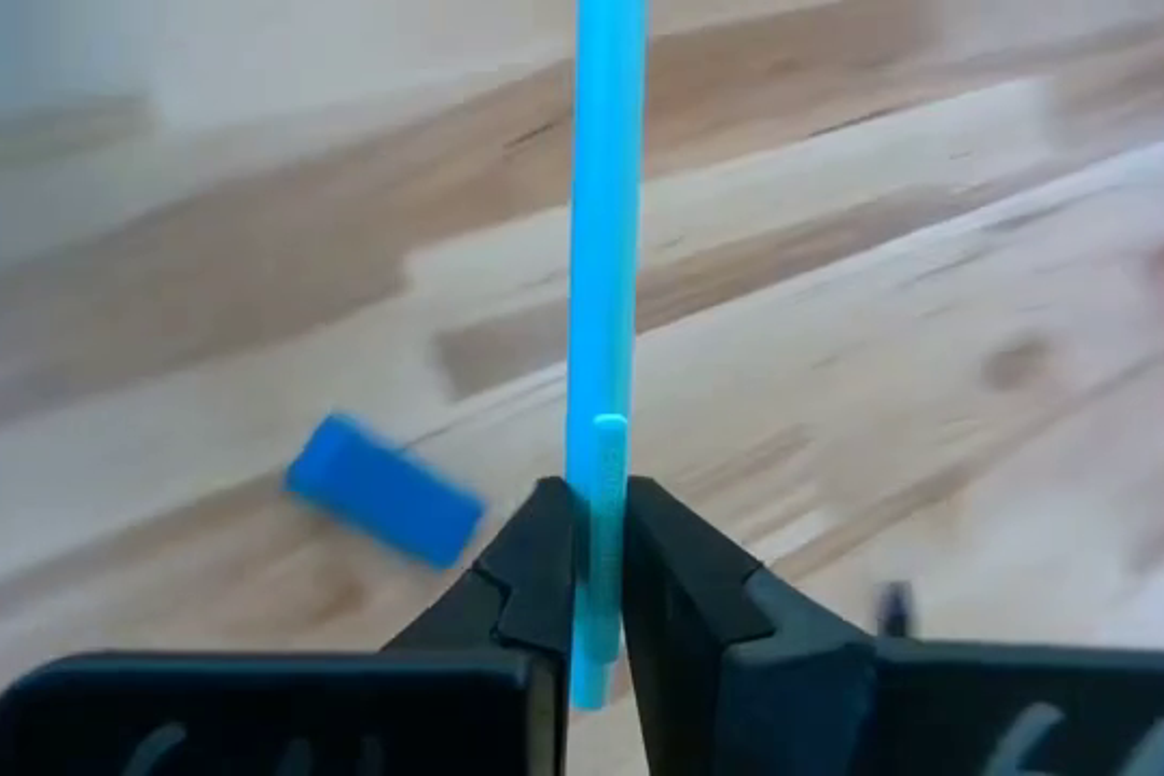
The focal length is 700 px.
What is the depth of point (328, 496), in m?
0.185
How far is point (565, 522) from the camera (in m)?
0.088
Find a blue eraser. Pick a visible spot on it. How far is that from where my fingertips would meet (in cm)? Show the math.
Where the fingertips would meet: at (602, 516), depth ≈ 11.0 cm
Blue eraser: at (352, 473), depth ≈ 18.8 cm
Forward = object depth - fingertip depth = 18.8 - 11.0 = 7.8 cm
Right of the fingertips ≈ -6.0 cm
Down from the fingertips ≈ 0.2 cm
Distance = sqrt(forward^2 + right^2 + down^2) = sqrt(7.8^2 + (-6.0)^2 + 0.2^2) = 9.8 cm
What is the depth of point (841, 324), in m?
0.251
